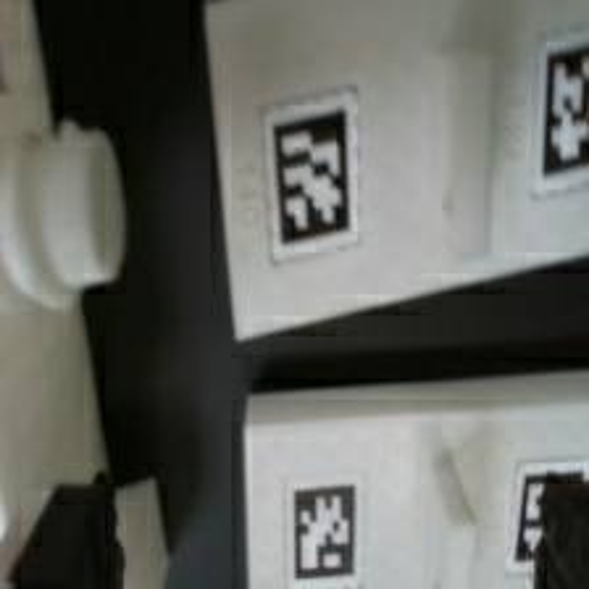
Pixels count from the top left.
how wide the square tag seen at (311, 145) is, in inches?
roughly 0.9 inches

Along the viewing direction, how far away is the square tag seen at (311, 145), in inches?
roughly 4.5 inches

